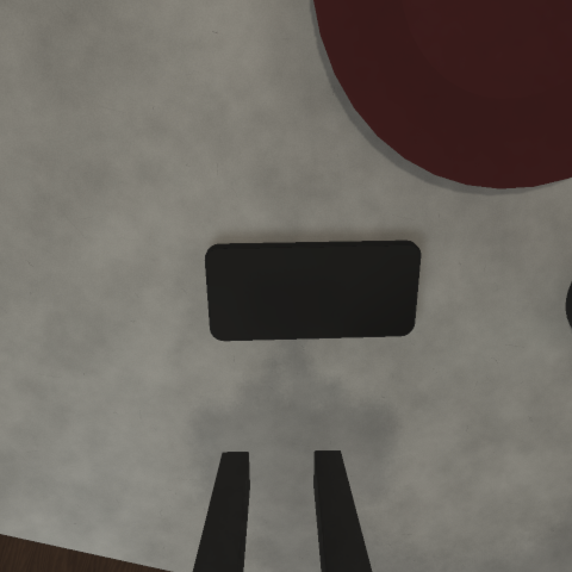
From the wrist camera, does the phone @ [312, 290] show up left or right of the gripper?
right
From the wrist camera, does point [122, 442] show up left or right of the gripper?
left
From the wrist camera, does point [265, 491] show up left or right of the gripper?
left
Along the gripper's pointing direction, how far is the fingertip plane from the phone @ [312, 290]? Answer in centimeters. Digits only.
24.5
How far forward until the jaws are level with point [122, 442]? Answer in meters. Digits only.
0.252
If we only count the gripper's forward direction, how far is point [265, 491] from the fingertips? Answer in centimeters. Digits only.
25.5
